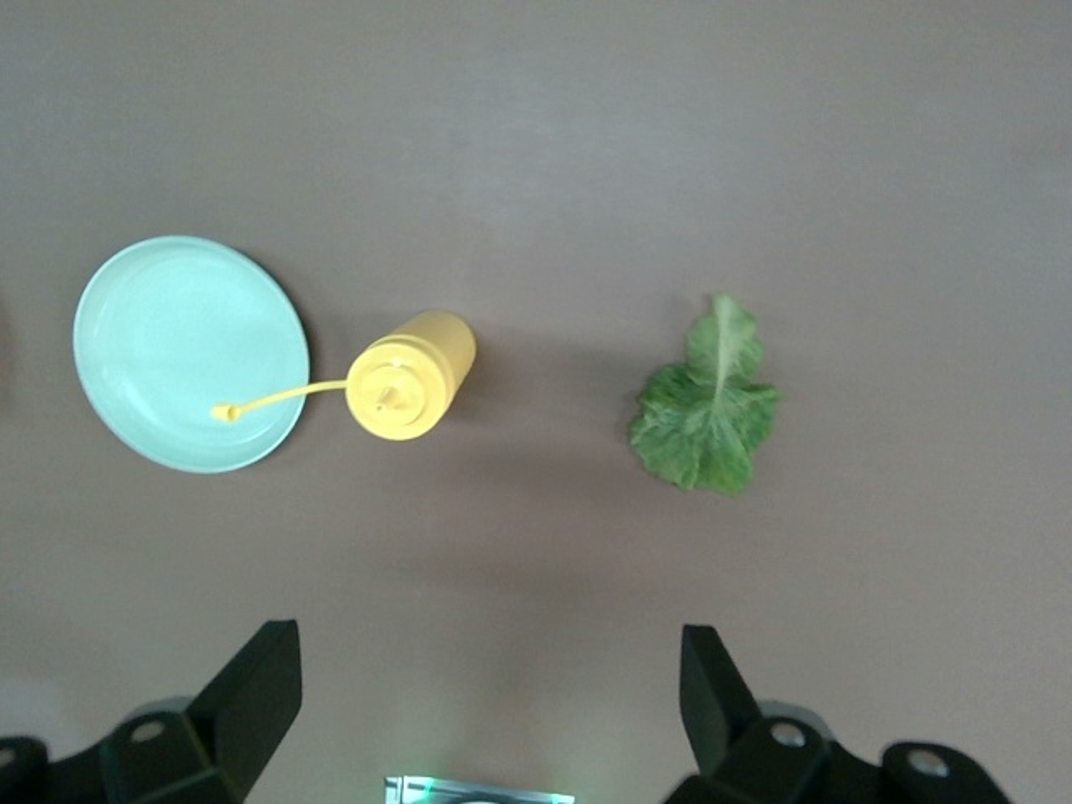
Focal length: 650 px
quick one: does the green lettuce leaf move right or left to get to the mint-green plate located at (185, 325)? Left.
Can you confirm whether the mint-green plate located at (185, 325) is wider than 0.1 metres? Answer yes or no. Yes.
Given a 0.2 metres finger opening, is the green lettuce leaf narrow enough? Answer yes or no. Yes.
